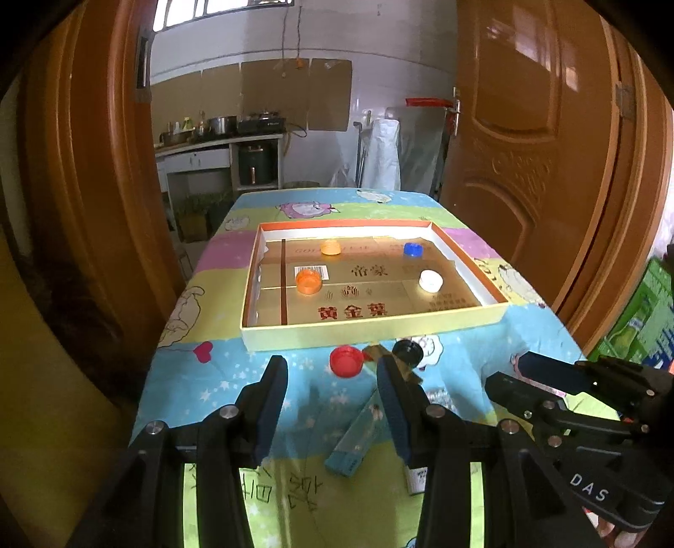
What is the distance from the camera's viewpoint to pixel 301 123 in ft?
5.667

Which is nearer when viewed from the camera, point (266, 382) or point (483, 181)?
point (266, 382)

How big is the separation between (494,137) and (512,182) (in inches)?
7.96

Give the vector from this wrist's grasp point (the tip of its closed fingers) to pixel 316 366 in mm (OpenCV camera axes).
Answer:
(-15, 29, 94)

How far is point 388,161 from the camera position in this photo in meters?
1.341

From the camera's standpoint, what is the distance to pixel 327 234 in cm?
41.0

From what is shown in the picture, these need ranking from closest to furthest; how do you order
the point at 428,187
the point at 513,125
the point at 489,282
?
the point at 489,282, the point at 513,125, the point at 428,187

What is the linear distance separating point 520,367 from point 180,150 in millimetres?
1865

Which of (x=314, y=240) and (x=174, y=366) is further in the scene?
(x=314, y=240)

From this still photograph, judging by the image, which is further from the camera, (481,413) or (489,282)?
(489,282)

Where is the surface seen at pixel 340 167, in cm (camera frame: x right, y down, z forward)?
(5.0, -105.6, 196.2)

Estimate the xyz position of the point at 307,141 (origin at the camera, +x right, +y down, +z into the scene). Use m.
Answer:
(-0.210, -1.222, 1.794)

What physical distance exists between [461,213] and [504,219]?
29.9cm

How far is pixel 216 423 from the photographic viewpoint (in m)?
0.068

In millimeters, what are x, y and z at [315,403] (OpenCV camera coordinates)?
(-15, 88, 197)

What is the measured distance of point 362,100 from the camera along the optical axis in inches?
65.39

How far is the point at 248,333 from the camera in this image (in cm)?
21.5

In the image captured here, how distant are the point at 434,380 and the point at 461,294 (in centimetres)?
14.8

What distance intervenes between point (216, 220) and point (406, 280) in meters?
1.778

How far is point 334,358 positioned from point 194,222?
1.836m

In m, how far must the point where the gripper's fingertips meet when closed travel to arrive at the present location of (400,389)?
0.048

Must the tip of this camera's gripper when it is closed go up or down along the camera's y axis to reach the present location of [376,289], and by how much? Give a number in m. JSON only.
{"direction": "up", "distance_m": 0.041}

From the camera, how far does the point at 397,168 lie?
4.525 feet

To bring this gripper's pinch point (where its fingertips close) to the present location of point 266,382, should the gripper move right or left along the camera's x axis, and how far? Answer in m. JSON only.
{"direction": "left", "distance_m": 0.026}

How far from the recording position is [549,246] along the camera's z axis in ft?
1.661

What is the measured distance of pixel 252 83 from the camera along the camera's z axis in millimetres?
1447

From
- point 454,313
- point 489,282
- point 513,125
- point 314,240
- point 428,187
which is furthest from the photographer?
point 428,187
